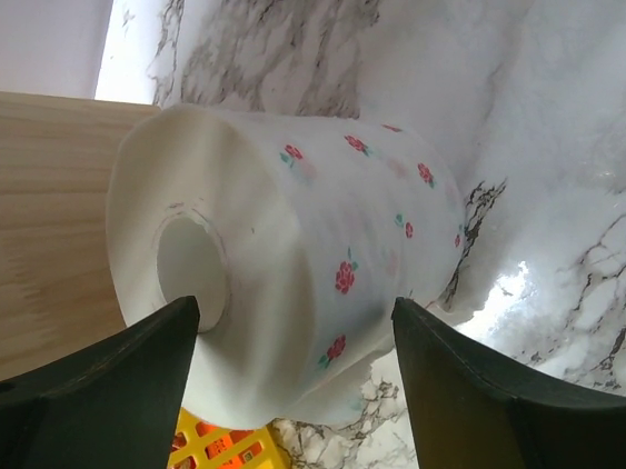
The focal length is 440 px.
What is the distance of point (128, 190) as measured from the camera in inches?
5.89

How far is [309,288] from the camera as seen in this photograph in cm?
11.3

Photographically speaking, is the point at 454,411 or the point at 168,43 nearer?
the point at 454,411

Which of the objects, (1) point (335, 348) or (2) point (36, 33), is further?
(2) point (36, 33)

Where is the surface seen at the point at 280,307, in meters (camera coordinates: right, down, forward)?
(-0.009, 0.020, 0.118)

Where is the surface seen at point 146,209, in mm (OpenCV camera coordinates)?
(-56, -8, 146)

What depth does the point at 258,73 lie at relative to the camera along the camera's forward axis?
0.266 metres

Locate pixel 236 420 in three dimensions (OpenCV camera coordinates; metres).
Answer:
(-0.025, 0.060, 0.138)

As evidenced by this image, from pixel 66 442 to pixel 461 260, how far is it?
0.177 metres

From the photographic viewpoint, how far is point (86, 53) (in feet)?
1.253

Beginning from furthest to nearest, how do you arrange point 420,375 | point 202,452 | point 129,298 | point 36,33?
point 36,33 → point 202,452 → point 129,298 → point 420,375

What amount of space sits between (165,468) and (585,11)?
20.6 centimetres

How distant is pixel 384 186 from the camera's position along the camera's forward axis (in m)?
0.149

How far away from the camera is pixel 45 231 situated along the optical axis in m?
0.218

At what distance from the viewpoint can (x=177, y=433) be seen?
253mm

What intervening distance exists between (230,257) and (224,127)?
3.6 centimetres

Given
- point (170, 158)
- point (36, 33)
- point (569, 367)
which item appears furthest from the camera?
point (36, 33)

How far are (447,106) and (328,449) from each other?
0.221 m

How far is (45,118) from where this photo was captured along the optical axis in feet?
0.858

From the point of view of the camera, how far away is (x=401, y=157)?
17.0cm

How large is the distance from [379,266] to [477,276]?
85 mm

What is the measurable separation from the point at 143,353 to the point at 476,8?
184 mm
